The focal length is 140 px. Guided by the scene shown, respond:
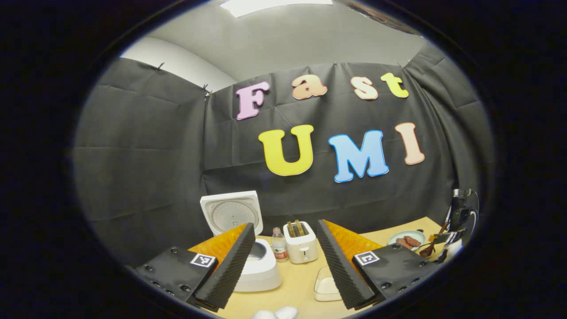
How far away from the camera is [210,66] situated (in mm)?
1869

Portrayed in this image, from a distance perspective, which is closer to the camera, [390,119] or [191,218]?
[390,119]

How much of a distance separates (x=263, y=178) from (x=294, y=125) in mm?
451

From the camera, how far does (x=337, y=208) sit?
0.80m

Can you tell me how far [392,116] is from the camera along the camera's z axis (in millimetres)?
727

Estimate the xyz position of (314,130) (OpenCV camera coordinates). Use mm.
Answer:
(197, -227, 866)

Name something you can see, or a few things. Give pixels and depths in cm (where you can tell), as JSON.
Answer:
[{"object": "pale rice container", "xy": [327, 286]}, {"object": "white rice cooker", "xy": [261, 270]}, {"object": "small bottle", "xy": [278, 250], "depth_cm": 53.5}, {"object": "spoon", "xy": [427, 250]}]

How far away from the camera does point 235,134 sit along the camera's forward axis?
3.316ft

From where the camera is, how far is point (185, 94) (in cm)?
92.6

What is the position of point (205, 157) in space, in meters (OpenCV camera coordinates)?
(-0.653, -0.033, 1.051)

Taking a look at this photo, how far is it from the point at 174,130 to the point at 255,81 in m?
0.83

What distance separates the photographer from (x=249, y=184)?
0.95 meters

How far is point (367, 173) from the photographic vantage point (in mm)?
764

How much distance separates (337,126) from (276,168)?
19.57 inches

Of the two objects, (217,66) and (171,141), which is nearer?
(171,141)

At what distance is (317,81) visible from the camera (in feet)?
2.91

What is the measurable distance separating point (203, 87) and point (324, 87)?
122.8cm

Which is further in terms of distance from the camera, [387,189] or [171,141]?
[171,141]
